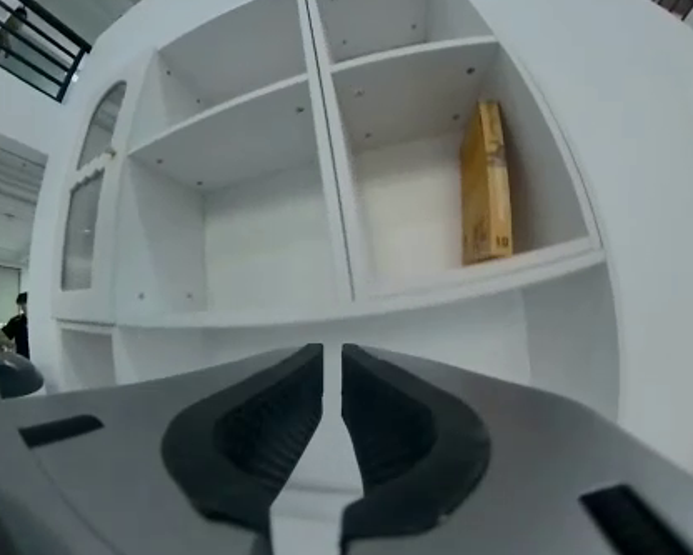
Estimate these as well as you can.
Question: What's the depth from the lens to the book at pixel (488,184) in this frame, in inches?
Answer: 12.5 in.

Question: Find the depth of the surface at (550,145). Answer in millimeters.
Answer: 238 mm.

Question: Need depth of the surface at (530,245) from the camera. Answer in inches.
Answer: 13.7 in.

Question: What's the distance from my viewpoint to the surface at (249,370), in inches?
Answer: 3.3 in.

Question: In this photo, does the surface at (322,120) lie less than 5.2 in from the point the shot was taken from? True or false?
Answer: False.

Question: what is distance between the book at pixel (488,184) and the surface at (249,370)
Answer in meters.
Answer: 0.369 m.

